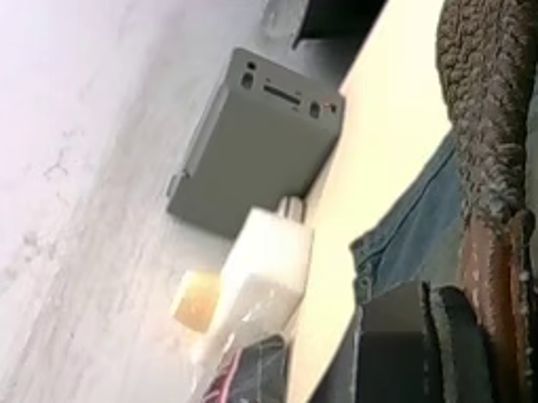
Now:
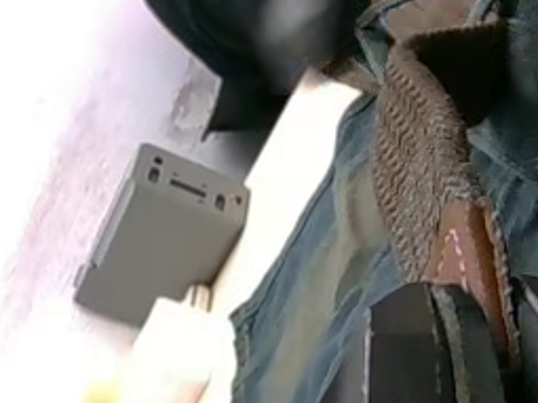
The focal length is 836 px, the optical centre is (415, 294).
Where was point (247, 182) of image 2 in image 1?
[342, 90]
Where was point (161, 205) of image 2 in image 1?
[255, 113]
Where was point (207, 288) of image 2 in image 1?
[300, 199]
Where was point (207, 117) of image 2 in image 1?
[298, 24]
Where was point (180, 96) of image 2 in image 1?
[270, 3]
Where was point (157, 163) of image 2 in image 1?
[250, 68]
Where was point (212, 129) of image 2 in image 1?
[303, 37]
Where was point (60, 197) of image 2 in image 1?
[152, 105]
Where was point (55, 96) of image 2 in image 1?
[146, 2]
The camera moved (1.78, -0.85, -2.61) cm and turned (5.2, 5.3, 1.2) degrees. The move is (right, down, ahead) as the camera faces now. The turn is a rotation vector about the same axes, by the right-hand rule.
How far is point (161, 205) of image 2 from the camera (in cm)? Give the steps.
Same point in image 1: (255, 113)
Lens distortion: small
Corrected for the turn = (255, 113) rotated by (-5.2, -5.3, -1.2) degrees = (173, 192)
Disparity in y = 192 − 205 = -13 px
Pixels from centre = 192 − 294 = -102 px
Depth = (focal length × move down − pixels from centre × move ahead) / disparity = (836 × (-0.85) − (-102) × (-2.61)) / (-13) = (-710.6 − 266.22) / (-13) = -976.82 / (-13) = 75.1 cm
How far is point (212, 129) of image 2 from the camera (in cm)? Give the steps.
Same point in image 1: (303, 37)
Lens distortion: small
Corrected for the turn = (303, 37) rotated by (-5.2, -5.3, -1.2) degrees = (222, 118)
Disparity in y = 118 − 129 = -11 px
Pixels from centre = 118 − 294 = -176 px
Depth = (focal length × move down − pixels from centre × move ahead) / disparity = (836 × (-0.85) − (-176) × (-2.61)) / (-11) = (-710.6 − 459.36) / (-11) = -1169.96 / (-11) = 106.4 cm
